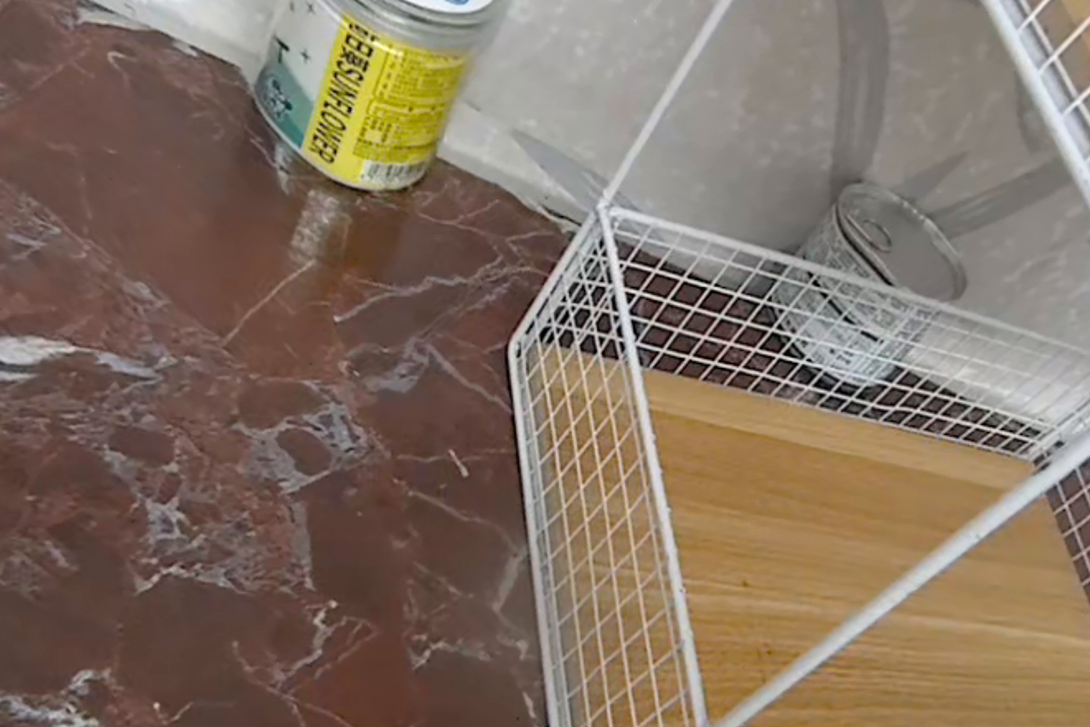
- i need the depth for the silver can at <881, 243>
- About 530 millimeters from the camera.
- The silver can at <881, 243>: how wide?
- Roughly 92 millimeters.
